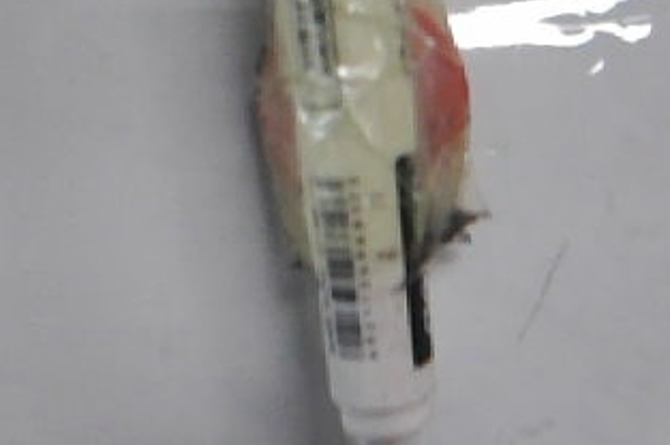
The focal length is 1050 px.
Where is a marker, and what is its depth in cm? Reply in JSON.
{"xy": [360, 174], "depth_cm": 13.2}
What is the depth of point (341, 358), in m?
0.14
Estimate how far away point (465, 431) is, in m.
0.17
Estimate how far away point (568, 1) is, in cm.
15.6
